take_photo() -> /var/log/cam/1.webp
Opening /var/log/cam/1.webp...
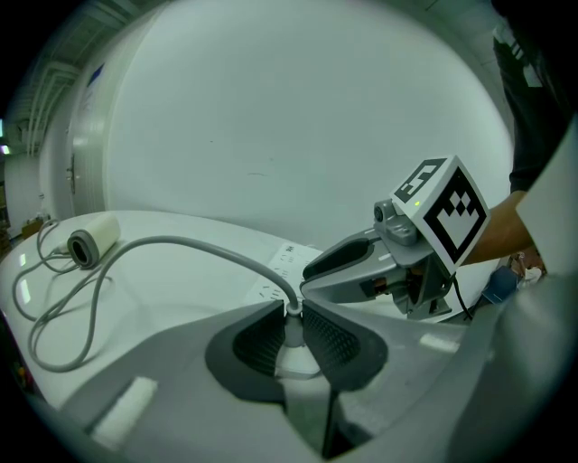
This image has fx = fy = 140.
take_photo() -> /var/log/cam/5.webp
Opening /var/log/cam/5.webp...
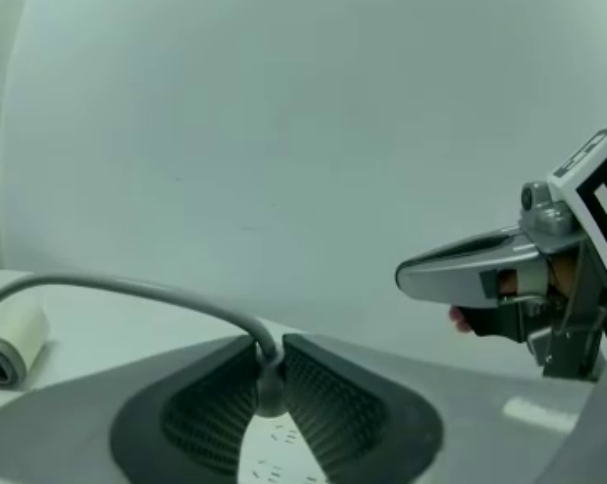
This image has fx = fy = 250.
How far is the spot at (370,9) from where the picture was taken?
about 0.372 meters
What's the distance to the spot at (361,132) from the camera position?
about 0.433 meters
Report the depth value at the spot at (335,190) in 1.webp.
about 0.400 meters
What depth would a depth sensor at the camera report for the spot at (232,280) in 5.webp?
about 0.491 meters
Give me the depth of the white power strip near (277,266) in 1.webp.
about 0.205 meters
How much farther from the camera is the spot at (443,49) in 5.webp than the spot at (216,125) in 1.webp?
0.073 meters
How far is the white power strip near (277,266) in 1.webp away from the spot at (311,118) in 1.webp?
about 0.406 meters
